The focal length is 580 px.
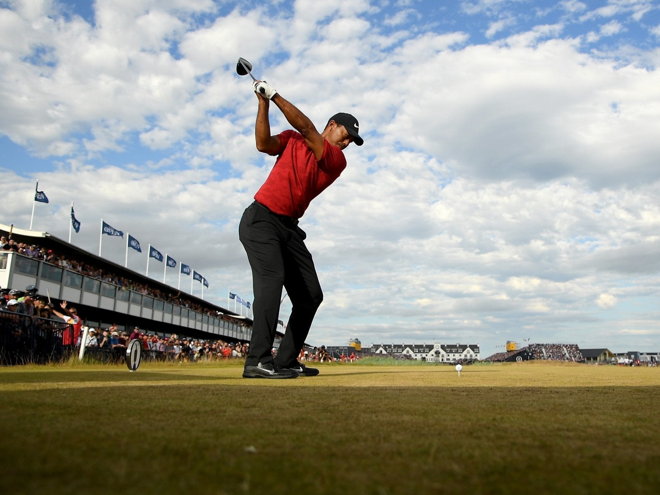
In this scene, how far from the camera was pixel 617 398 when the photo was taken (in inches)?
154

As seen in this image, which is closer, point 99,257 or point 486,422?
point 486,422

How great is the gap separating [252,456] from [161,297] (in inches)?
2055

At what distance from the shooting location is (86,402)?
305 cm

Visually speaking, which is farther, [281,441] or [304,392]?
[304,392]

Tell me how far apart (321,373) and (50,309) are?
10.4 m

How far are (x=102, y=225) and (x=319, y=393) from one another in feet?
147

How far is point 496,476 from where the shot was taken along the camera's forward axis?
4.87 ft

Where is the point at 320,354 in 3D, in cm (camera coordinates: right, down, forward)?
(-59, 647, 3528)

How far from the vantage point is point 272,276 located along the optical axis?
233 inches

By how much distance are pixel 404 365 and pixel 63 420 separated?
98.0 ft

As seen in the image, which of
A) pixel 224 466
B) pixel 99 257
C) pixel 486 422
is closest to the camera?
pixel 224 466

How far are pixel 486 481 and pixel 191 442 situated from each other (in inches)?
38.0

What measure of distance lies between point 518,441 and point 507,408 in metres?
1.11

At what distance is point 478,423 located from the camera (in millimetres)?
2482

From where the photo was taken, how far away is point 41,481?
1.34 metres

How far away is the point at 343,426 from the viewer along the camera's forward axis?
2356 millimetres

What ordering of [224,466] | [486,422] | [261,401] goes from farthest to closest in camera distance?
[261,401] → [486,422] → [224,466]

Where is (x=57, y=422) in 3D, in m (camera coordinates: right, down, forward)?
(-1.05, 0.67, 2.27)

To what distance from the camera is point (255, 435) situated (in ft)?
6.87

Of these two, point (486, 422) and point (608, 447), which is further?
point (486, 422)

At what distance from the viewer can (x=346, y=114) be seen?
6.59 meters

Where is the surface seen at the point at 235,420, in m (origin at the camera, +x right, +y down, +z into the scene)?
(-0.41, 0.75, 2.53)
